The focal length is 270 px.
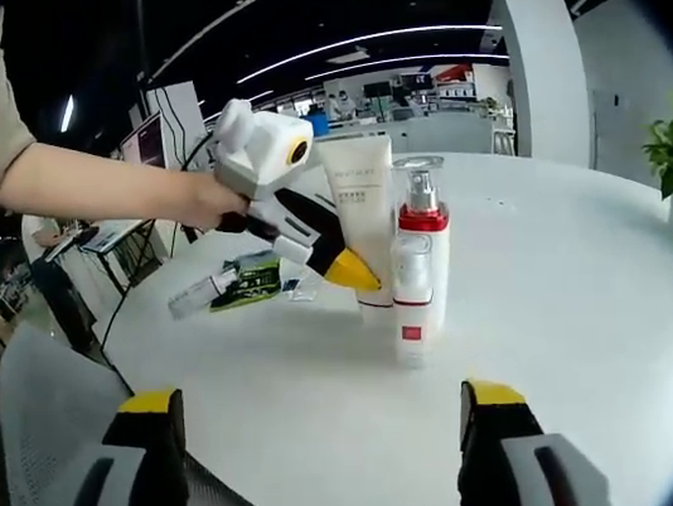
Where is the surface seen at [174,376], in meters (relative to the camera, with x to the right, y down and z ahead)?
(-0.192, 0.145, 0.248)

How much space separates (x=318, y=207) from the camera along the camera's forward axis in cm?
24.7

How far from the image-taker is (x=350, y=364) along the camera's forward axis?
0.236 metres

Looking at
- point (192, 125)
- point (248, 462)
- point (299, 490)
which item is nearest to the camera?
point (299, 490)

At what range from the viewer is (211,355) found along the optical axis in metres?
0.273

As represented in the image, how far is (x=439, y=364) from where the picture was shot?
0.702 ft

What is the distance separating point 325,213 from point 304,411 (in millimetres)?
180

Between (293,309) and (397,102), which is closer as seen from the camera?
(293,309)

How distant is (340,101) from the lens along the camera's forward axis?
189.53 inches

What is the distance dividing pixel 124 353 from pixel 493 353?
48.8cm

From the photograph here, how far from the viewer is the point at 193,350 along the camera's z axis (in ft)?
0.934

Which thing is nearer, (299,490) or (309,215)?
(299,490)

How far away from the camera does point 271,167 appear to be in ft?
0.637

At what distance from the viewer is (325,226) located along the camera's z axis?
0.247 meters

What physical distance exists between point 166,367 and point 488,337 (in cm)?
37.2

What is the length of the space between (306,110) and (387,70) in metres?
1.881

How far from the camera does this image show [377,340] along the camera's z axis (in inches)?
10.06

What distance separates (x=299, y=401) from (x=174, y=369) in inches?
6.86

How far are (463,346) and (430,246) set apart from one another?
0.407 ft

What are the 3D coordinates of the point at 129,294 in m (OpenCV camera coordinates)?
(-0.466, 0.086, 0.459)

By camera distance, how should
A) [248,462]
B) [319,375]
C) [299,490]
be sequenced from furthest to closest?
1. [319,375]
2. [248,462]
3. [299,490]

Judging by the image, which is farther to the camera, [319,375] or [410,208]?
[319,375]

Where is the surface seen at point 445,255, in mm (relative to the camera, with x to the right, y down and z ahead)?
(86, 1, 196)
